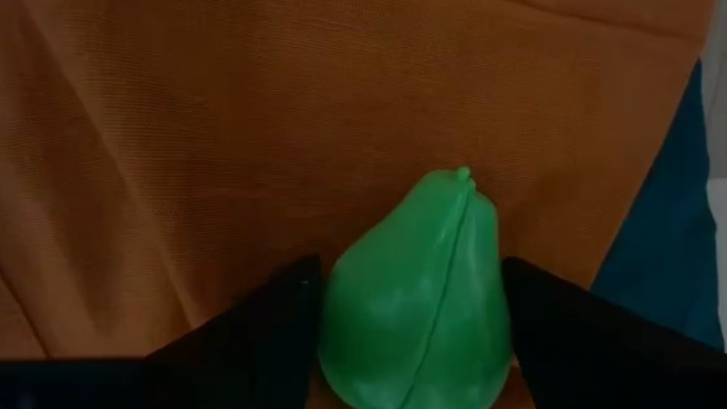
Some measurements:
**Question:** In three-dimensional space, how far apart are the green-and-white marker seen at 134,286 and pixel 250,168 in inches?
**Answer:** I can't find the green-and-white marker in this picture.

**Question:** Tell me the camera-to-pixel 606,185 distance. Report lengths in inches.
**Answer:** About 4.7 inches.

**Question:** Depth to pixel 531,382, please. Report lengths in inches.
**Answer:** Maybe 3.5 inches.

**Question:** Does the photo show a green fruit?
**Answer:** yep

